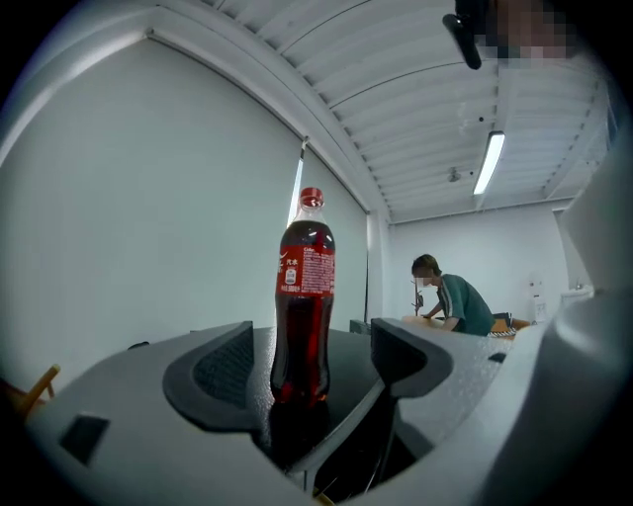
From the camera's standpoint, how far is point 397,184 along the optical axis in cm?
240.4

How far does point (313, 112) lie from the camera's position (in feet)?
3.77

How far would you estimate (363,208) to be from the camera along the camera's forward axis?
265.2 centimetres

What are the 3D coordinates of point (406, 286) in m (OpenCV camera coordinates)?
(1.979, 0.794, 2.978)

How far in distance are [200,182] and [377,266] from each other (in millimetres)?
2583

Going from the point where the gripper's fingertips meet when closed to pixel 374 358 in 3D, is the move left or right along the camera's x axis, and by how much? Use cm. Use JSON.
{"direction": "right", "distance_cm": 2.7}

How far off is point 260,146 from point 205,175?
0.50m

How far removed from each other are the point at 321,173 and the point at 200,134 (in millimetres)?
1246

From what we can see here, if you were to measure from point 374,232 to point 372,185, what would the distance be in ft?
2.83

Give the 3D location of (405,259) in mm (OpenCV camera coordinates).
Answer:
(2032, 208, 3142)

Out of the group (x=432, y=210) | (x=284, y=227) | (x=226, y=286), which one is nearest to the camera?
(x=226, y=286)

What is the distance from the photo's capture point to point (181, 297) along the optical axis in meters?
0.51

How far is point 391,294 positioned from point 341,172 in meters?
2.54

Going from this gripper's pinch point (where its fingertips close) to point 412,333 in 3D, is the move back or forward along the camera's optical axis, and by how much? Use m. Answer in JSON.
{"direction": "back", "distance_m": 0.055}

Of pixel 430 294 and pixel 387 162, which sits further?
pixel 430 294

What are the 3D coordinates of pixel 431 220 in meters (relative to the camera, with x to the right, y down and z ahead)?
(2.696, -0.695, 2.965)

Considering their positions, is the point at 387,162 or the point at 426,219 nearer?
the point at 387,162

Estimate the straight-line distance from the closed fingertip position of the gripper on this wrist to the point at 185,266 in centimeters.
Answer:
73.9

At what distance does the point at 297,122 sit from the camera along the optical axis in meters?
1.17

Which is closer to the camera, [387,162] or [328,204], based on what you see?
[328,204]

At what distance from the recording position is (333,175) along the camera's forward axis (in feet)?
5.98

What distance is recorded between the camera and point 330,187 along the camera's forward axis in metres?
1.72

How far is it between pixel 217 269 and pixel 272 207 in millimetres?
550

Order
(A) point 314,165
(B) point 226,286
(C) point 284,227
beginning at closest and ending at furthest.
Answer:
(B) point 226,286
(C) point 284,227
(A) point 314,165

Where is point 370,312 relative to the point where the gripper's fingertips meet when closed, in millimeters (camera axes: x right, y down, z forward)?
(891, 996, 2206)

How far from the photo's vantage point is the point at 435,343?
0.04 m

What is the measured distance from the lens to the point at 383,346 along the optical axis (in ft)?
0.22
